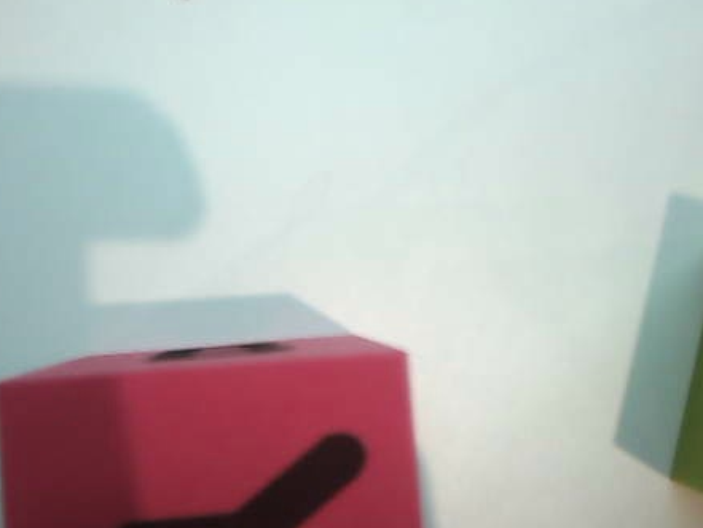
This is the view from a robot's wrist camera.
How far back from the lens is the point at (203,276)?
A: 0.293 metres
B: 0.626 metres
C: 0.137 metres
D: 1.337 metres
Answer: C
Tell me the distance from the viewpoint to the point at (310,88).
A: 0.237 metres
B: 0.141 metres
Answer: B
How far does the camera sit from the point at (628,437)?
A: 0.245 metres
B: 0.413 metres
C: 0.145 metres
Answer: C
how far is it the point at (563,367) to the point at (628,437)
Answer: 0.020 metres
Say the depth of the point at (459,163).
A: 0.144 metres
B: 0.071 metres
C: 0.293 metres
D: 0.595 metres
Answer: A
Distance of the point at (563,367) from the lens?
A: 0.079 metres
B: 0.044 metres
C: 0.144 metres
Answer: C
Where along the depth axis is the point at (494,56), counting from the camera?
A: 0.146 metres
B: 0.225 metres
C: 0.061 metres
D: 0.095 metres
Answer: A
How far off is the point at (310,88) from the point at (203,276)?
A: 0.024 metres
B: 0.042 metres
C: 0.073 metres
Answer: B
